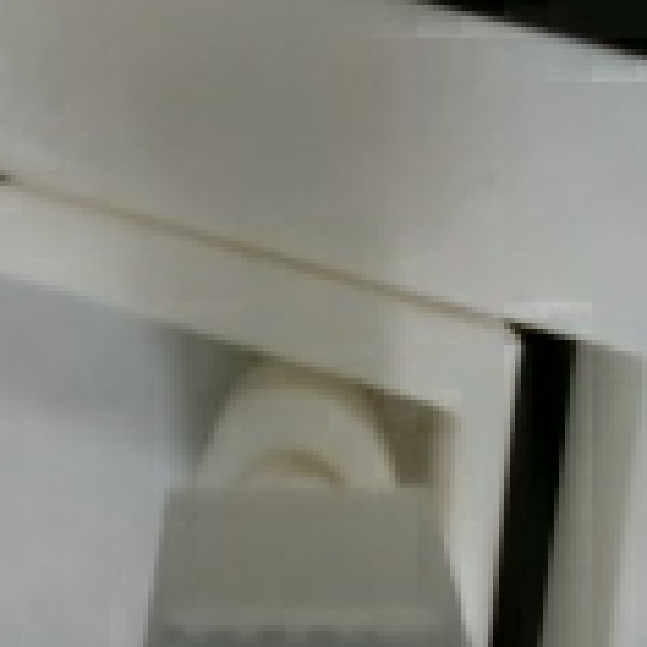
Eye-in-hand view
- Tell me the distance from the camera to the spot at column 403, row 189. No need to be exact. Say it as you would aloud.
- four inches
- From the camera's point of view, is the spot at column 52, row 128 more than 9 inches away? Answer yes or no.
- no
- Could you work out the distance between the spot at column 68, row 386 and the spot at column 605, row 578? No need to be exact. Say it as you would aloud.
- three inches
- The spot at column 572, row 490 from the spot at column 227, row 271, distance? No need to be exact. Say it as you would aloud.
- two inches
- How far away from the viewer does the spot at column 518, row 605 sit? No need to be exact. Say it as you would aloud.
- five inches
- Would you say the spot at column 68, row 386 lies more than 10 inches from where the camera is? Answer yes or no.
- no
